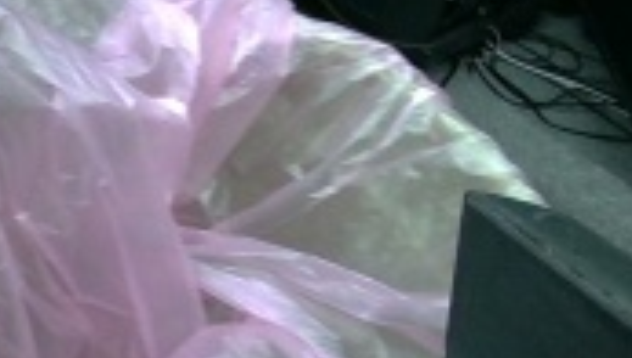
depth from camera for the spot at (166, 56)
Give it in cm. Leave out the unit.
17.8
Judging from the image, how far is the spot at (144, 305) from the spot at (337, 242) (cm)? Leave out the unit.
5.7
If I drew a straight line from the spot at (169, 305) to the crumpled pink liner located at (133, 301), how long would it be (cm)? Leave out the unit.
0.8
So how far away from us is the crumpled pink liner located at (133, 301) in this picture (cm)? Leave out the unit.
16.6
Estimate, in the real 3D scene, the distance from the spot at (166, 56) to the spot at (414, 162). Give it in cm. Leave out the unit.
6.6
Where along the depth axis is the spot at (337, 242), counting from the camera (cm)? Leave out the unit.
20.5
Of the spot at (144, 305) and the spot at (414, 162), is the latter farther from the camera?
yes
